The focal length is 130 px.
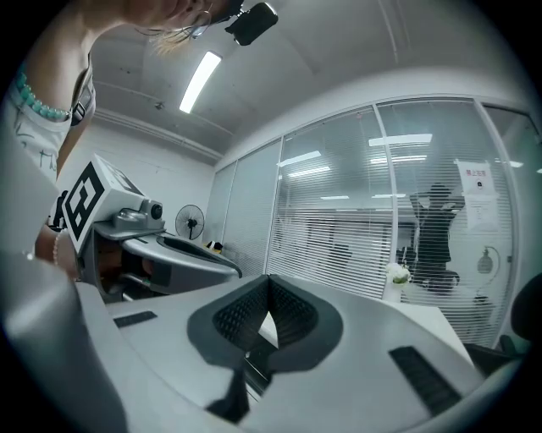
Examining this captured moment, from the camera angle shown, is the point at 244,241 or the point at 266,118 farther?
the point at 266,118

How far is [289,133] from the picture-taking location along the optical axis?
1.411 meters

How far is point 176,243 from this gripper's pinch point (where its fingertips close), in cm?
9.7

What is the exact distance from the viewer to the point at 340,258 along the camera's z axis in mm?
825

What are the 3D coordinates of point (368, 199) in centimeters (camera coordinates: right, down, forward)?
(67.3, -10.4, 75.6)

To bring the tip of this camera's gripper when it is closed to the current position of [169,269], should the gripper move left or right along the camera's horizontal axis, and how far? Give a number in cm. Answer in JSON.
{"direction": "left", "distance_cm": 6.3}

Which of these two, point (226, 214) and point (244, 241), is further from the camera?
point (226, 214)

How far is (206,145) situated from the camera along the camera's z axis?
2697 millimetres

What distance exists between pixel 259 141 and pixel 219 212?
143.2 centimetres

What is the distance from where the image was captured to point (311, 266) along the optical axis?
959 mm

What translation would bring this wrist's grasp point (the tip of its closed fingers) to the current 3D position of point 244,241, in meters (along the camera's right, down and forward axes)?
(-0.349, 0.303, 1.509)

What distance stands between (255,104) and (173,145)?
213.5 centimetres

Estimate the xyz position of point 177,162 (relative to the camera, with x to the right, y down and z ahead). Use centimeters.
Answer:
(-221.3, -121.0, 247.6)

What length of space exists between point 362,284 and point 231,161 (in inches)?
104.64

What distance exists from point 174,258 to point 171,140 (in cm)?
328.1

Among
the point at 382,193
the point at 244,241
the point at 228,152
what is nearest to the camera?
the point at 382,193

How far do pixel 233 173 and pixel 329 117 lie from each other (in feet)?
5.804

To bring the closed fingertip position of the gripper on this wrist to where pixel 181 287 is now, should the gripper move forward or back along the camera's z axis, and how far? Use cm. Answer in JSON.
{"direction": "back", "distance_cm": 3.4}

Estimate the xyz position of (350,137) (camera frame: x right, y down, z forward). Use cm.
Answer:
(67.5, -66.2, 89.8)

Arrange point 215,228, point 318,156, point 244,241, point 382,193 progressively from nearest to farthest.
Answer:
1. point 382,193
2. point 318,156
3. point 244,241
4. point 215,228

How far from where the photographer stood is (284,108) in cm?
157.6

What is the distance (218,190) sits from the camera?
8.449ft

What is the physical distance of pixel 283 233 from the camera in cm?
122.0

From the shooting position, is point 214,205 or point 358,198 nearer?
point 358,198

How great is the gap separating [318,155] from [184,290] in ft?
4.247

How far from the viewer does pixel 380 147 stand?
0.717 m

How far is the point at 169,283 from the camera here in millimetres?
69
